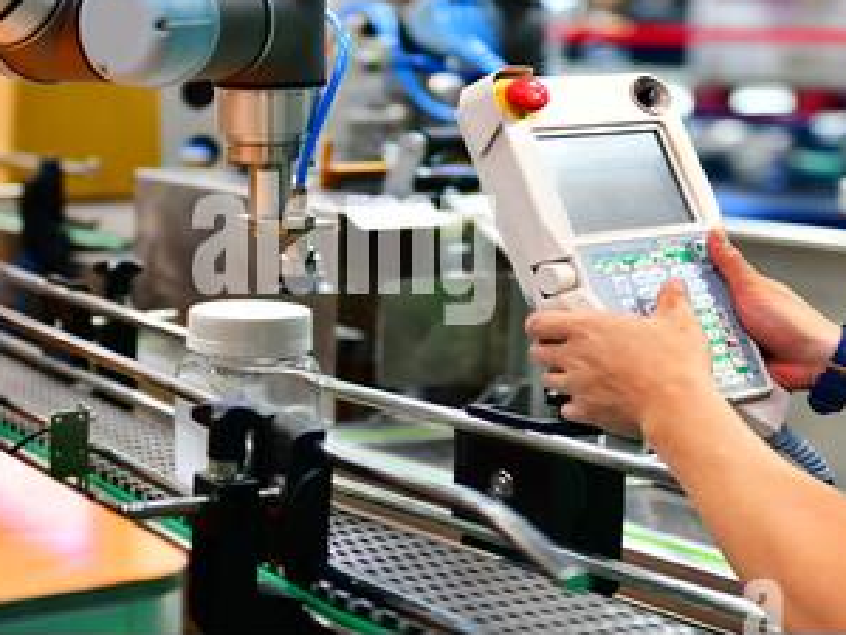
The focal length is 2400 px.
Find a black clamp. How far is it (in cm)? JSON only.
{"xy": [258, 517], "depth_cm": 140.5}
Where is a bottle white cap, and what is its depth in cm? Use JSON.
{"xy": [249, 328], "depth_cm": 154.3}
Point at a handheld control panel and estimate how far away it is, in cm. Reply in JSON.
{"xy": [607, 207], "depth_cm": 147.9}
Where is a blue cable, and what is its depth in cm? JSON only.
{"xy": [325, 100], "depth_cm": 154.8}
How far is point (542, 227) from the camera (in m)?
1.430
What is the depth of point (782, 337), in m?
1.550
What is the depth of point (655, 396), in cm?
139.1
